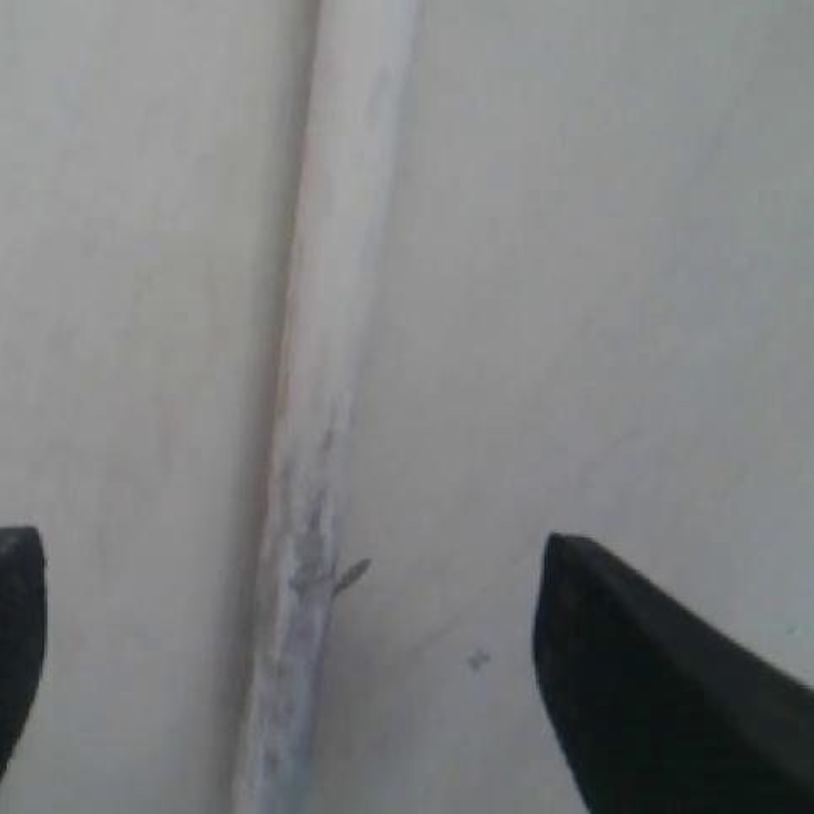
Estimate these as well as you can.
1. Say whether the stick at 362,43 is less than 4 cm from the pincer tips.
No.
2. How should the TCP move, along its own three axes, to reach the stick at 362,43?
Right by 0.9 cm, then up by 7.4 cm, then forward by 3.4 cm.
